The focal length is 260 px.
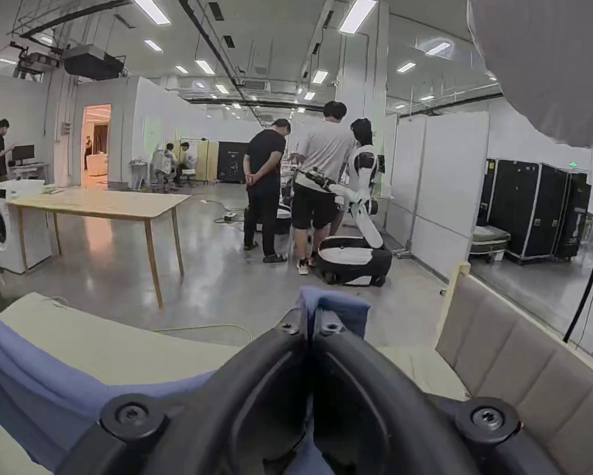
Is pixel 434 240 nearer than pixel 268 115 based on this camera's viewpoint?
Yes

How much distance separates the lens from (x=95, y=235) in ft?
9.811

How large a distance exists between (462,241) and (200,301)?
95.68 inches

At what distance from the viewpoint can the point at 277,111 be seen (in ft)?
23.910

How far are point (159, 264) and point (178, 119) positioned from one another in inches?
244.96

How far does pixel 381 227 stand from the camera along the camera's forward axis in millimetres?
3881

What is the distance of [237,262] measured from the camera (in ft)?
8.969

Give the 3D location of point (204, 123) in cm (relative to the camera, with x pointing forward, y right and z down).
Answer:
(700.1, -288.8, -337.9)

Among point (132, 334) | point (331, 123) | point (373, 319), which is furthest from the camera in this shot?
point (331, 123)

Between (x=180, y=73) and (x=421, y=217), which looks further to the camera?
(x=180, y=73)

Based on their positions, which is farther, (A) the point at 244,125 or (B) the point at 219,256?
(A) the point at 244,125

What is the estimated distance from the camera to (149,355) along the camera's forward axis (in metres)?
0.796

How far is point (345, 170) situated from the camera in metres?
2.267

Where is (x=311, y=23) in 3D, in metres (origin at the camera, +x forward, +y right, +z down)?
(5.004, 0.286, -5.440)

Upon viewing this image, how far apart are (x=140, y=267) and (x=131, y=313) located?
34.06 inches

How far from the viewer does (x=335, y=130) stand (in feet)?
6.894

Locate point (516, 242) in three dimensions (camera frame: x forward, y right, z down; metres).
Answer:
(2.799, 3.155, 0.184)

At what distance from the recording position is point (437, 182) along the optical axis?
2.511 metres

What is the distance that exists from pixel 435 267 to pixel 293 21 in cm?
652.7

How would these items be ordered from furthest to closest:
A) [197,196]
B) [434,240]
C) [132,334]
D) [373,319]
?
1. [197,196]
2. [434,240]
3. [373,319]
4. [132,334]

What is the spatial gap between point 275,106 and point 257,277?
6.446 meters

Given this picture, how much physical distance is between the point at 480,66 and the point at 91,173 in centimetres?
1213.5

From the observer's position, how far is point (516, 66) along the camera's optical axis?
53.1cm
